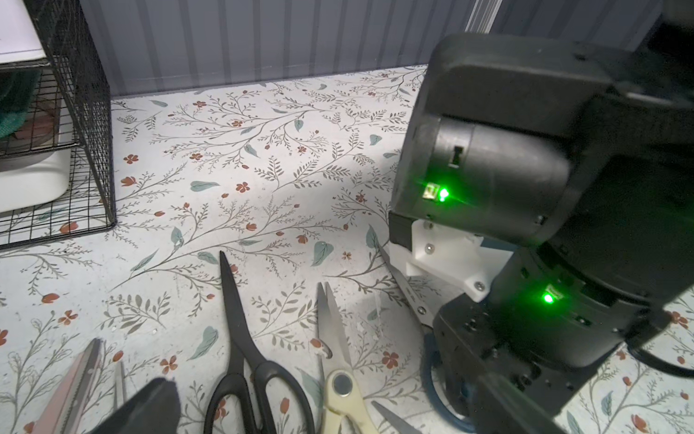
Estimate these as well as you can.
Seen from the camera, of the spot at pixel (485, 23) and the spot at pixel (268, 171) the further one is the spot at pixel (485, 23).
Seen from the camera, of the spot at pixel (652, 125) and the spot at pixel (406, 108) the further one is the spot at pixel (406, 108).
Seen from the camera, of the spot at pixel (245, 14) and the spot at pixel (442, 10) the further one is the spot at pixel (442, 10).
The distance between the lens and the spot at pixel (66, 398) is 19.4 cm.
